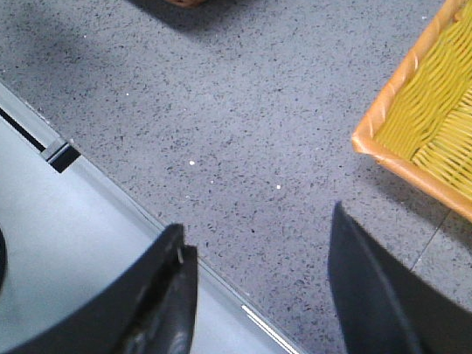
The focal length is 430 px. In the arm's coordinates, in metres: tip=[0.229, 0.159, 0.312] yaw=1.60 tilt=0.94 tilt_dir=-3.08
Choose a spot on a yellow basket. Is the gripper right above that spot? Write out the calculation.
Yellow basket: at (449, 122)
Going straight down, the gripper lands at: (278, 350)
Error right in the picture ≈ 0.143 m
Error up in the picture ≈ 0.154 m
Picture right, in the arm's axes = (cos(yaw), sin(yaw)) = (cos(1.60), sin(1.60)) = (-0.029, 1.000)
Picture up, in the arm's axes = (-sin(yaw), cos(yaw)) = (-1.000, -0.029)
Move = error right × picture right + error up × picture up = 0.143 × (-0.029, 1.000) + 0.154 × (-1.000, -0.029) = (-0.158, 0.139) m
Goal = tip + move = (0.229, 0.159) + (-0.158, 0.139) = (0.071, 0.298) m
Length of the move = √((-0.158)² + 0.139²) = 0.210 m
Lined up (within 0.02 m)? 0.210 ≥ 0.02, so no
